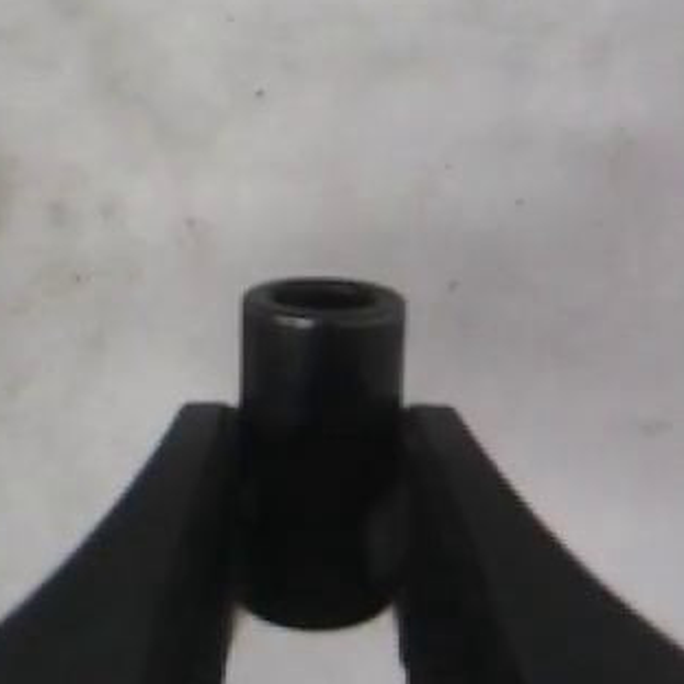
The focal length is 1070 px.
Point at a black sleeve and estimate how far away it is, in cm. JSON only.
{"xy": [323, 345], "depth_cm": 10.4}
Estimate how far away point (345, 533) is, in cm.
10.4
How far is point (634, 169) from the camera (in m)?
0.207
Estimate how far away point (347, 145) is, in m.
0.208
